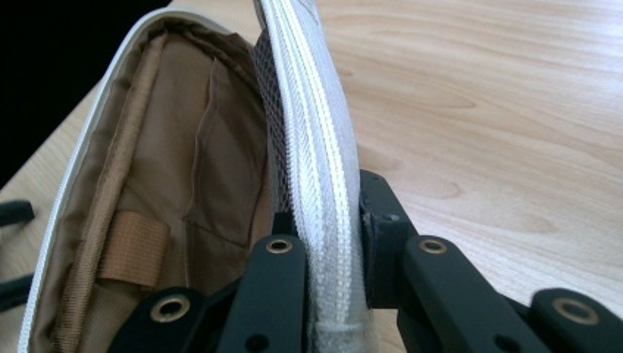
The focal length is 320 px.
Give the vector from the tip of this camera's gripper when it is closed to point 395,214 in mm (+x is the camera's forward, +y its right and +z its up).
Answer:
(-32, 13, -3)

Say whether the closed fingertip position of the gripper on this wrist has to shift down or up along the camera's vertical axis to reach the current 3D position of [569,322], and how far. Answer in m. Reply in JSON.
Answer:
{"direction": "down", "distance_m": 0.017}

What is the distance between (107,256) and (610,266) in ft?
0.79

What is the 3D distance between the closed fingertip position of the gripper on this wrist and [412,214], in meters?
0.10

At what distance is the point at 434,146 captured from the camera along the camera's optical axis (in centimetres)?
21.3

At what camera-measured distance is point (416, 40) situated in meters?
0.26

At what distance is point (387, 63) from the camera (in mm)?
257

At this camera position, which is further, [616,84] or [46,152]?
[46,152]

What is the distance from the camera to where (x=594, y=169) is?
17.6 centimetres

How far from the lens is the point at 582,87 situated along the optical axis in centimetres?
19.8

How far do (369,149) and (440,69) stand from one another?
0.270 ft

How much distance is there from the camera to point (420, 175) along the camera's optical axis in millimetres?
207

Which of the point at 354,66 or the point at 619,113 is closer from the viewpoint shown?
the point at 619,113

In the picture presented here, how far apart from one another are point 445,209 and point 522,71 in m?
0.11

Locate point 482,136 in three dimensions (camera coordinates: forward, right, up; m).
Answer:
(0.205, 0.111, 0.026)

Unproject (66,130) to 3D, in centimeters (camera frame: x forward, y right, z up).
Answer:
(36.7, -28.2, 5.3)

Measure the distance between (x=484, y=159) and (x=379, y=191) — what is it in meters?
0.14

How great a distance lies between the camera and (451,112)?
0.22m

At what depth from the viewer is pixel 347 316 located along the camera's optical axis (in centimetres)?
7.9

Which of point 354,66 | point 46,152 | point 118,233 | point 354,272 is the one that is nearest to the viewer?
point 354,272

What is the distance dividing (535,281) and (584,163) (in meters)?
0.07

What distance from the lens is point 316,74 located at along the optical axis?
9.5cm

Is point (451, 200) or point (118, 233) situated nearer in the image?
point (118, 233)

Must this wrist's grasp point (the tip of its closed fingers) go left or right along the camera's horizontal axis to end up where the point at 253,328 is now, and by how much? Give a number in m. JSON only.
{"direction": "left", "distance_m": 0.018}

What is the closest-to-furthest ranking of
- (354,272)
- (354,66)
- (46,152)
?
1. (354,272)
2. (354,66)
3. (46,152)

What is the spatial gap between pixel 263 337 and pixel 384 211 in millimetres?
45

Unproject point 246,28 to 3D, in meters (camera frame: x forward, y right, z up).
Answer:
(0.339, -0.069, 0.157)
